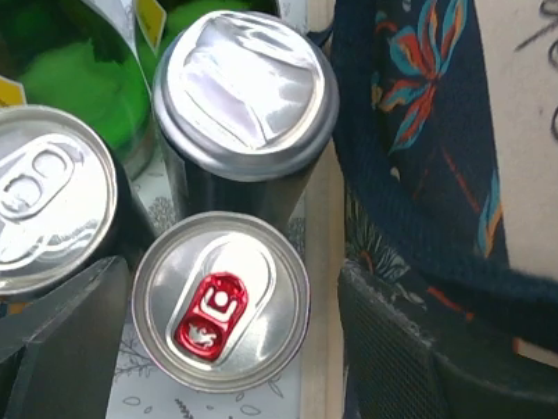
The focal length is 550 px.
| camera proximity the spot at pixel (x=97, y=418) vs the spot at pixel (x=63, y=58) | the spot at pixel (x=97, y=418) |
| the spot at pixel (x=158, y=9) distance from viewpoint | 20 cm |
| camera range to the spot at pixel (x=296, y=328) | 14 cm |
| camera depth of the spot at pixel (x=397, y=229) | 18 cm |
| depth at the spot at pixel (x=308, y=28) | 33 cm |
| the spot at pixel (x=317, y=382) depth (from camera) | 28 cm |
